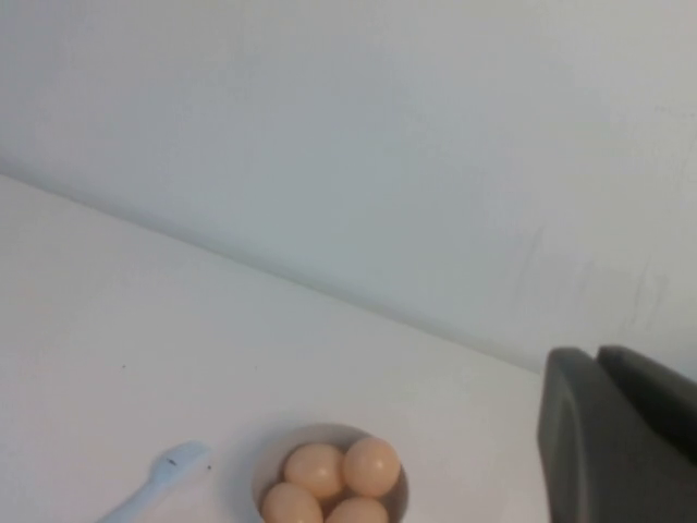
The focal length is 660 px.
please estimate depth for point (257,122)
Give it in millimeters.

701 millimeters

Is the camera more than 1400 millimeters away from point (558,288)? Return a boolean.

false

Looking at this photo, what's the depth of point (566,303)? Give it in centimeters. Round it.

67 centimeters

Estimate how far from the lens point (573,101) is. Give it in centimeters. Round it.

56 centimeters

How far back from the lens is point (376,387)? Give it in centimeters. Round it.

65 centimeters

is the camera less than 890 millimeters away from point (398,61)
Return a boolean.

true

